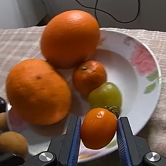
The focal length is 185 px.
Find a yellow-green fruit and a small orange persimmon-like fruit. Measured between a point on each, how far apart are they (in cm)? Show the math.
Yellow-green fruit: pixel (105, 95), depth ≈ 17.6 cm
Small orange persimmon-like fruit: pixel (98, 132), depth ≈ 11.2 cm
Difference across the image ≈ 1.8 cm
Depth difference = 17.6 - 11.2 = 6.4 cm
Straight-line distance = √(difference across the image² + depth difference²) = √(1.8² + 6.4²) = 6.6 cm
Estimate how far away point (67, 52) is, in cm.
19.3
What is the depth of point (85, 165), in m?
0.163
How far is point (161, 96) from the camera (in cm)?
19.4
